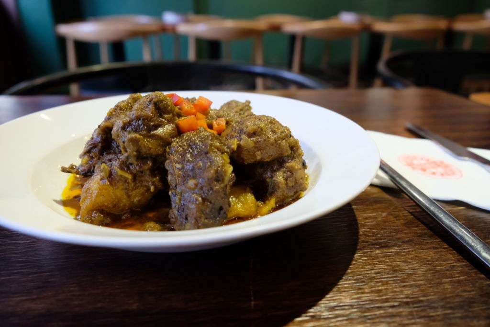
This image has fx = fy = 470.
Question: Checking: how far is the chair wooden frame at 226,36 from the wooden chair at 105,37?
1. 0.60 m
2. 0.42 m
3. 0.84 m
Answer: 1

